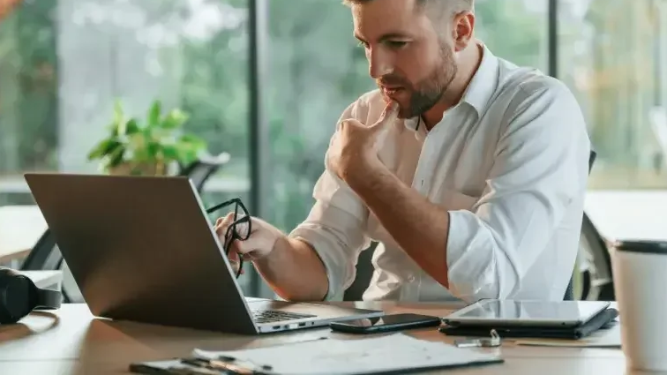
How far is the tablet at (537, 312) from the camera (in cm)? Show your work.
Opposite edges: (452, 312), (600, 312)
Real size parallel to the image plane ≈ 24.0 cm
Size in the image = 600 − 452 = 148 px
Focal length ≈ 2140 px
Distance from the camera = focal length × real size ÷ size in the image = 2140 × 24.0 ÷ 148 = 347.0 cm
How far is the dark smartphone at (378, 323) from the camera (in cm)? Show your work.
Opposite edges: (333, 330), (437, 316)
Real size parallel to the image plane ≈ 17.2 cm
Size in the image = √((437 − 333)² + (330 − 316)²) = 105 px
Distance from the camera = focal length × real size ÷ size in the image = 2140 × 17.2 ÷ 105 = 350.6 cm
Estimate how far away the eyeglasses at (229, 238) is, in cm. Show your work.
Opposite edges: (208, 208), (239, 277)
Real size parallel to the image plane ≈ 13.9 cm
Size in the image = √((239 − 208)² + (277 − 208)²) = 76 px
Distance from the camera = focal length × real size ÷ size in the image = 2140 × 13.9 ÷ 76 = 391.4 cm
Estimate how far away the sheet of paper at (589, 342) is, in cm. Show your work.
Opposite edges: (515, 344), (620, 325)
Real size parallel to the image plane ≈ 16.7 cm
Size in the image = √((620 − 515)² + (344 − 325)²) = 107 px
Distance from the camera = focal length × real size ÷ size in the image = 2140 × 16.7 ÷ 107 = 334.0 cm
